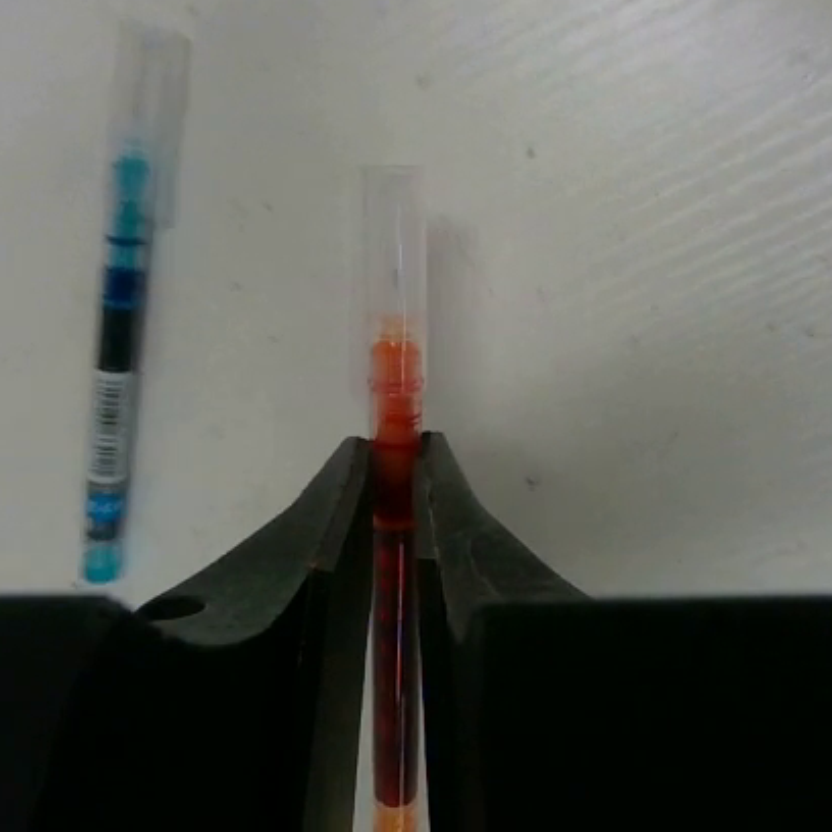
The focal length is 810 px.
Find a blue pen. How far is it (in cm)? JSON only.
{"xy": [151, 56], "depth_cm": 17.9}
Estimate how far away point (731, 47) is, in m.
0.151
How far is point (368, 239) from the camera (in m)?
0.175
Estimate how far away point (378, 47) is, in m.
0.167
